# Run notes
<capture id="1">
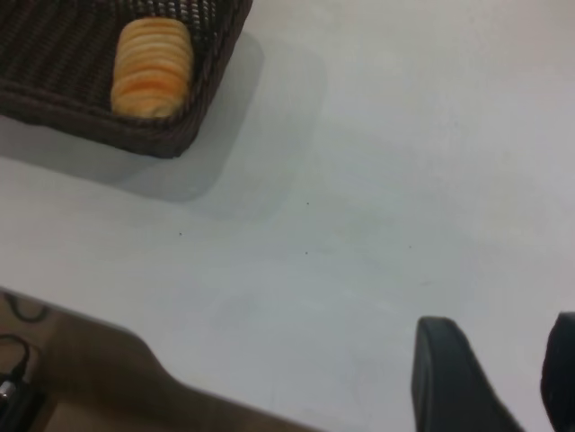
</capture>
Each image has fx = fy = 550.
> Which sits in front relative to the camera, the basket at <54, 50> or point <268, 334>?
The nearer one is point <268, 334>.
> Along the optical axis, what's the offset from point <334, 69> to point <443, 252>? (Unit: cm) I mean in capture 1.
That's about -7.8cm.
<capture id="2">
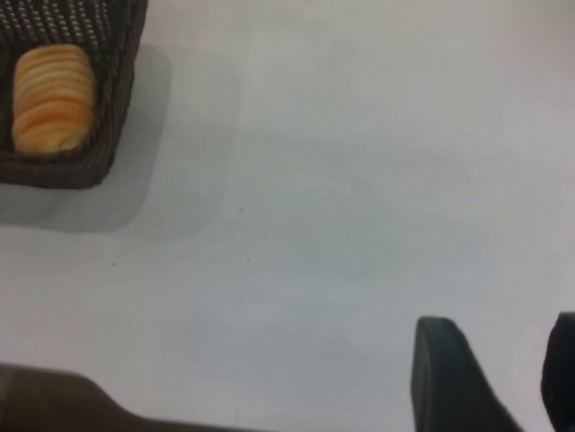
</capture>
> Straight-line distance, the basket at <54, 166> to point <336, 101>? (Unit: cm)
I'd say 26.4cm.
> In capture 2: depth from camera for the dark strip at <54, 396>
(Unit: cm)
39.6cm, roughly.
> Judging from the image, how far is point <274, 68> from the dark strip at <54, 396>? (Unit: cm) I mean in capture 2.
~34.4cm
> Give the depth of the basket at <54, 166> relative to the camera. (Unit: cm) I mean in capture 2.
Looks like 37.6cm.
